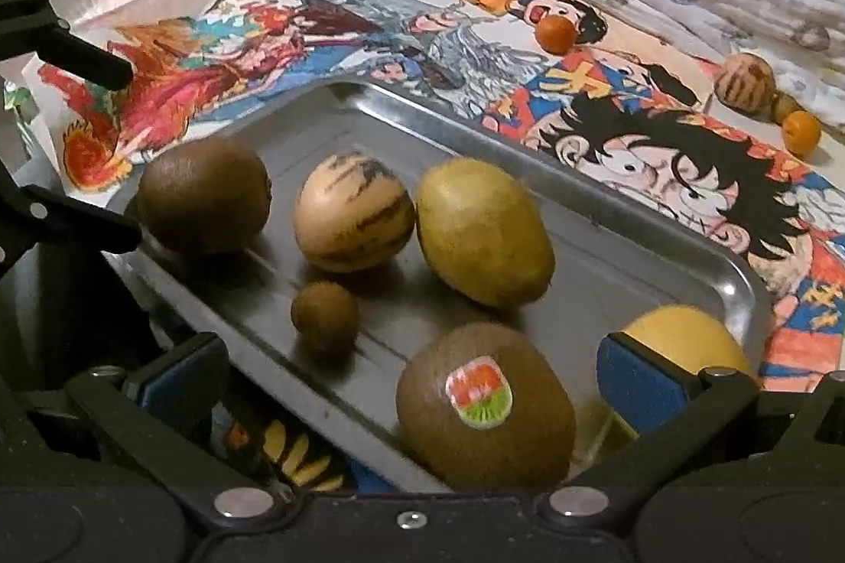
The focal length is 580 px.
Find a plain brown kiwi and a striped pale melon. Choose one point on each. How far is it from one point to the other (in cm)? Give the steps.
Plain brown kiwi: pixel (204, 193), depth ≈ 24.2 cm
Striped pale melon: pixel (353, 213), depth ≈ 23.7 cm
Offset in the image plane ≈ 6.8 cm
Depth offset = 24.2 - 23.7 = 0.5 cm
Total distance = √(offset in the image plane² + depth offset²) = √(6.8² + 0.5²) = 6.8 cm
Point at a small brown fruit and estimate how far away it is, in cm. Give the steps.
Position in the image: (324, 316)
Edge pixels: (325, 281), (325, 356)
Size in the image = 356 - 281 = 75 px
Real size ≈ 3.0 cm
Depth = focal length · real size / size in the image = 580 · 3.0 / 75 = 23.2 cm
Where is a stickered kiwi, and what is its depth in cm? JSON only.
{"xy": [483, 408], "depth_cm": 17.0}
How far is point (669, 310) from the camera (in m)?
0.206
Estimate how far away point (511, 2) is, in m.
0.512
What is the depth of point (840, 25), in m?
0.363
